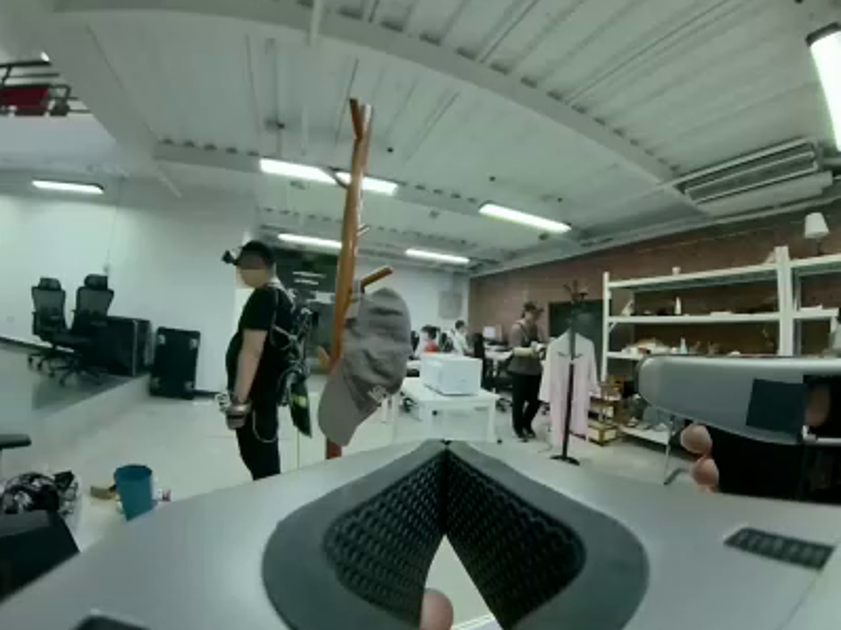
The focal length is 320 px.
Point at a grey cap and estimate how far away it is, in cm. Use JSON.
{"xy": [374, 367], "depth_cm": 50.7}
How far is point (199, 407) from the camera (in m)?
3.15
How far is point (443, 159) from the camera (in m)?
3.02
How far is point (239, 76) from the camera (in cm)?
182.6
